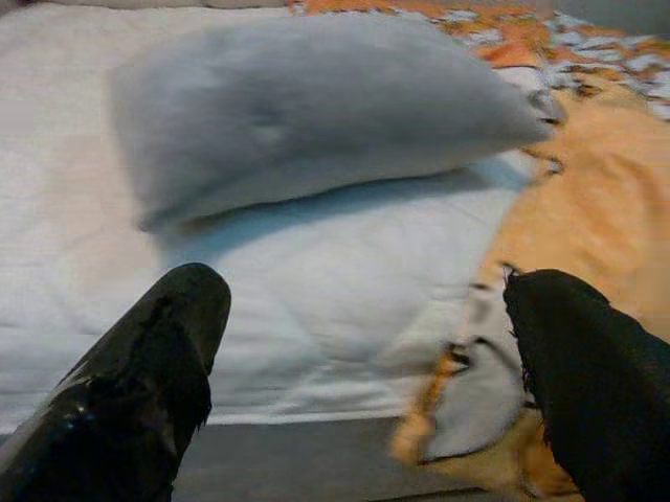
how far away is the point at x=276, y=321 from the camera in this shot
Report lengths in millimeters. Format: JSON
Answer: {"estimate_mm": 319}
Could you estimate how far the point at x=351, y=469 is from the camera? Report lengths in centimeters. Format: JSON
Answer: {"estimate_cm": 36.5}
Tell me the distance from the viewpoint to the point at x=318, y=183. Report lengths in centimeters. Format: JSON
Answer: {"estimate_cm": 36.9}
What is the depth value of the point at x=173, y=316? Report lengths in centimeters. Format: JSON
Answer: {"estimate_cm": 7.5}
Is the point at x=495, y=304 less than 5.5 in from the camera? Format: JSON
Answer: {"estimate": false}
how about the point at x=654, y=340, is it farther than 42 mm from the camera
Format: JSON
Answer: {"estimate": true}
